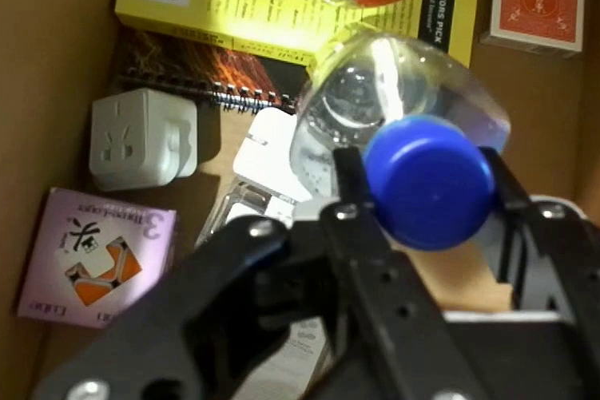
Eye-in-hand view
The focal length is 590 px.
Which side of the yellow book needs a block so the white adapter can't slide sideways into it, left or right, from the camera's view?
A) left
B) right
A

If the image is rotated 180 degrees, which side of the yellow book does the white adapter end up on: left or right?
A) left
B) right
B

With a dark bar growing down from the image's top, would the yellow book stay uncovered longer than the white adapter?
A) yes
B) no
B

